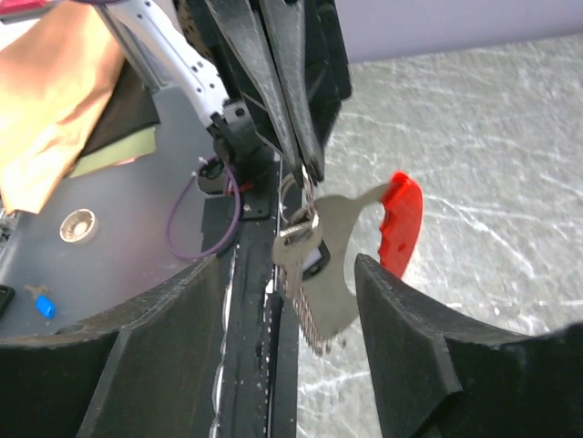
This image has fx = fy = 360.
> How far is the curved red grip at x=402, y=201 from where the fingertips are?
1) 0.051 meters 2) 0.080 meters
2)
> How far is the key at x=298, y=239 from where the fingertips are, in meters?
0.013 meters.
